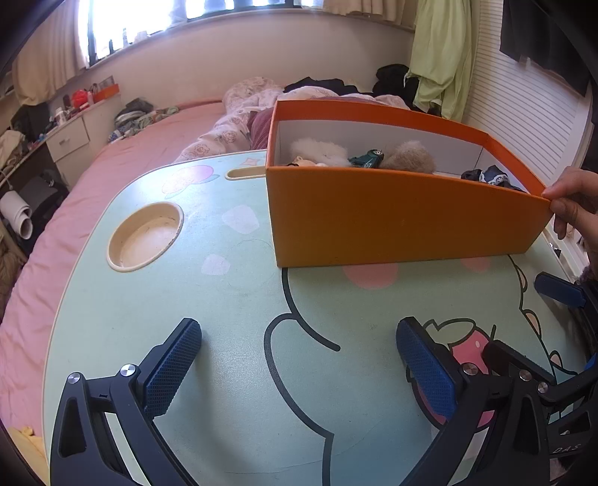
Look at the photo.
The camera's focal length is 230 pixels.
**Distance from pixel 178,219 to the spot at 232,337 in cm?**
11.2

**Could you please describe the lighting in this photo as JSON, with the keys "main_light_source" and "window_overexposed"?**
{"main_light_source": "daylight from the window", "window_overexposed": true}

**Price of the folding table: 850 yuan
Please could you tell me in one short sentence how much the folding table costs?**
The folding table costs 850 yuan.

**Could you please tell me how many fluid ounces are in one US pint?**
16 fluid ounces

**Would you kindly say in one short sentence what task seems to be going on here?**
Someone seems to be positioning an orange box of small items on the table, perhaps so the gripper can pick things from it or put things into it.

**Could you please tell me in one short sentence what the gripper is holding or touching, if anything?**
The gripper's jaws are open and do not appear to be holding anything.

